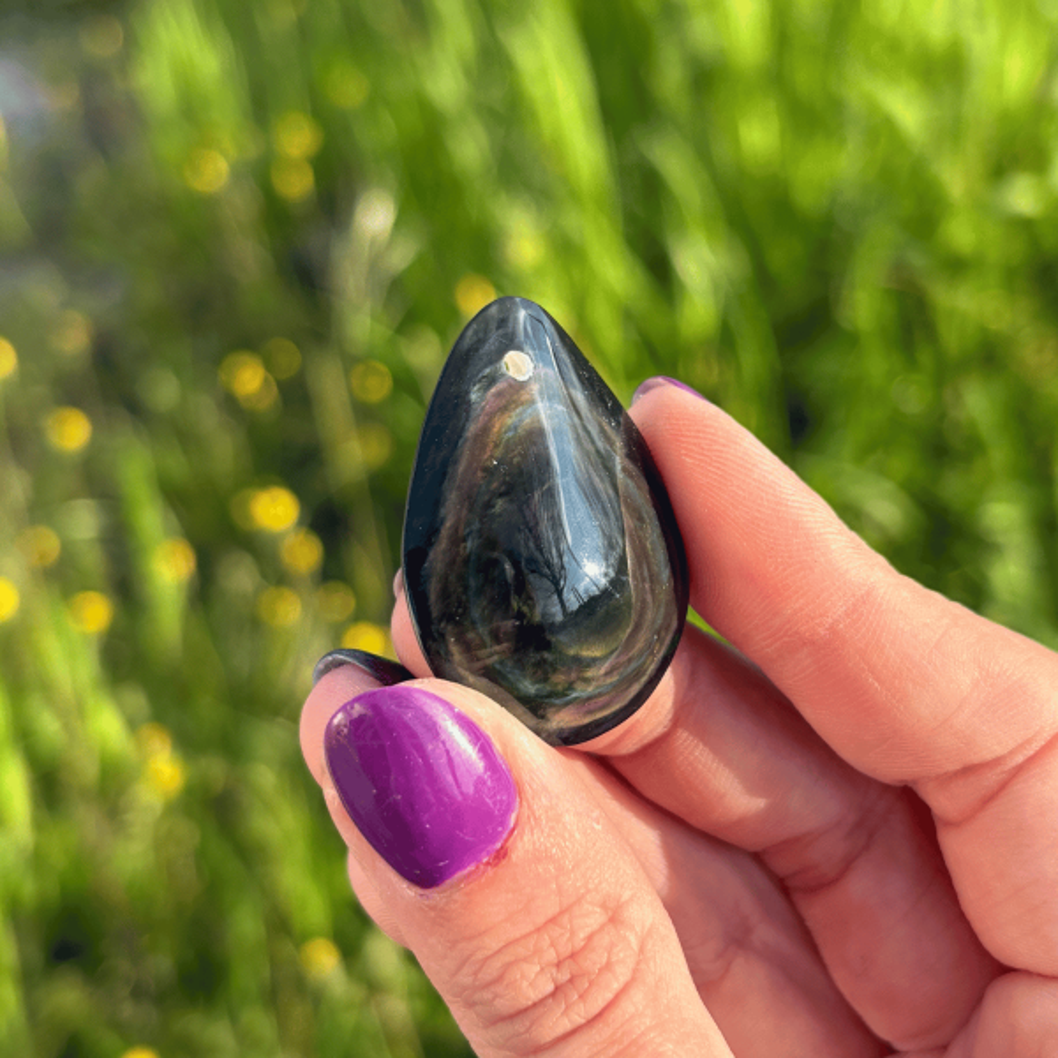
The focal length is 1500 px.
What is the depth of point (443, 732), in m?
0.13
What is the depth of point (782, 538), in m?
0.15
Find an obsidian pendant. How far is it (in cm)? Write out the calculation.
Position in the image: (542, 531)
Edge pixels: (492, 302), (581, 739)
Size in the image = √((581 - 492)² + (739 - 302)²) = 446 px
Actual size ≈ 3.9 cm
Distance from the camera = focal length × actual size / size in the image = 1500 × 3.9 / 446 = 13.1 cm
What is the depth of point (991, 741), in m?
0.15
